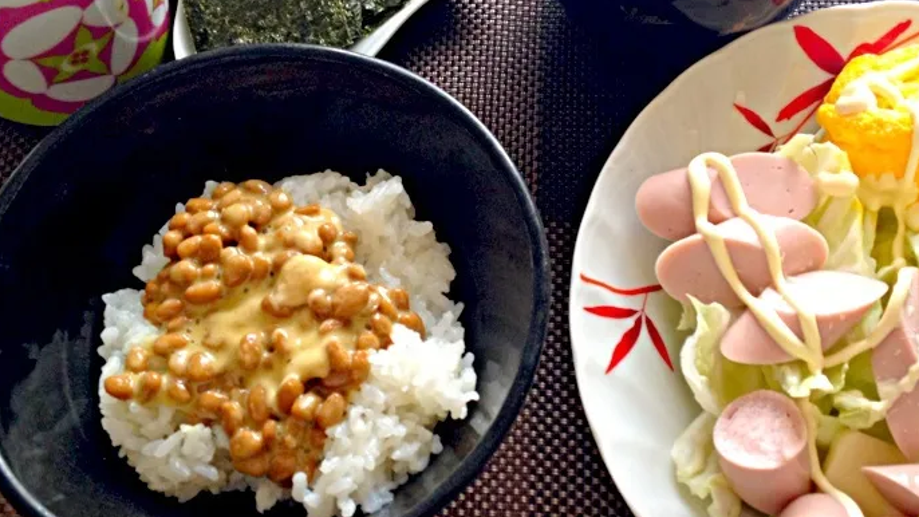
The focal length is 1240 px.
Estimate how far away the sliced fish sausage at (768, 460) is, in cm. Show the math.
Opposite edges: (766, 390), (767, 515)
Real size ~ 3.6 cm
Size in the image = sqrt((767 - 766)**2 + (515 - 390)**2) = 125 px
Depth = focal length * real size / size in the image = 1240 * 3.6 / 125 = 35.7 cm
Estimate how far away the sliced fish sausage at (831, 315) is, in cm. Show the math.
Opposite edges: (720, 342), (887, 287)
Real size ~ 5.1 cm
Size in the image = sqrt((887 - 720)**2 + (342 - 287)**2) = 176 px
Depth = focal length * real size / size in the image = 1240 * 5.1 / 176 = 35.9 cm
